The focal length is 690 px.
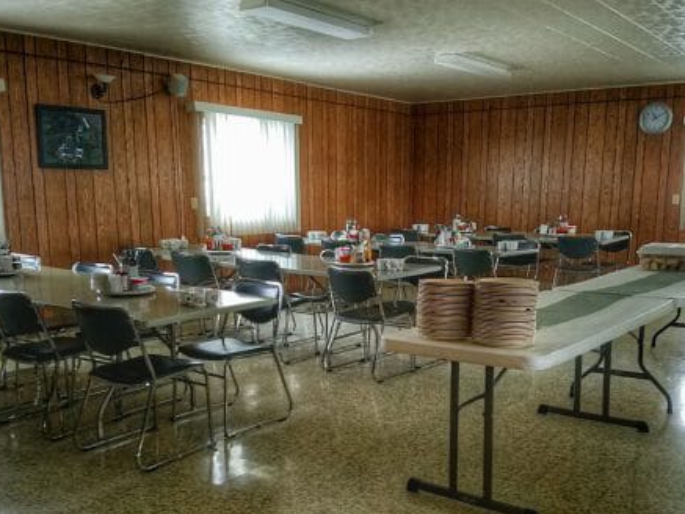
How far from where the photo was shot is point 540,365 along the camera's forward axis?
2.35m

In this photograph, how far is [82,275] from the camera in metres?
4.89

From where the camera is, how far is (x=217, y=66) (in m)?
7.92

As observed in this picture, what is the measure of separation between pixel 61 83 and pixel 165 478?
4536 mm

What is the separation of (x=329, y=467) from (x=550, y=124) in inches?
310

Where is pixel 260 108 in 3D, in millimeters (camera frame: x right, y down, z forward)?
(-982, -1781, 8480)

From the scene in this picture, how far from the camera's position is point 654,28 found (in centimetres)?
601

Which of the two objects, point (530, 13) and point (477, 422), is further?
point (530, 13)

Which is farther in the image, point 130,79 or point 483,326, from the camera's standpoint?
point 130,79

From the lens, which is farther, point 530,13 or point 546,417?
point 530,13

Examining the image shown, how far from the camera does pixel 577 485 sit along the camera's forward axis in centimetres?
311

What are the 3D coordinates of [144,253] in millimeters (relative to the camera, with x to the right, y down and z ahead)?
(-1781, -32, 6294)

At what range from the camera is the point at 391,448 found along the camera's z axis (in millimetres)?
3573

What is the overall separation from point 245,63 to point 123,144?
168 centimetres

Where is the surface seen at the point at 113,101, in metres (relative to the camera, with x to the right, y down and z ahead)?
(-2.24, -1.52, 6.92)

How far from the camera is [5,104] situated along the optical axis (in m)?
6.11

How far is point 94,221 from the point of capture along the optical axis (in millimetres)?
6823

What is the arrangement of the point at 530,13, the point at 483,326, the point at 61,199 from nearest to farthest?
the point at 483,326, the point at 530,13, the point at 61,199

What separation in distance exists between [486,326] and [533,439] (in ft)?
4.85

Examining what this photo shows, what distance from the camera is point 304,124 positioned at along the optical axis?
9142 mm

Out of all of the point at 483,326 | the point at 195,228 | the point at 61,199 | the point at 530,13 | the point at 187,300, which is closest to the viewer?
the point at 483,326

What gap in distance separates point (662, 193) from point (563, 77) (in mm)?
2124

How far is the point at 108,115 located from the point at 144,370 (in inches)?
162
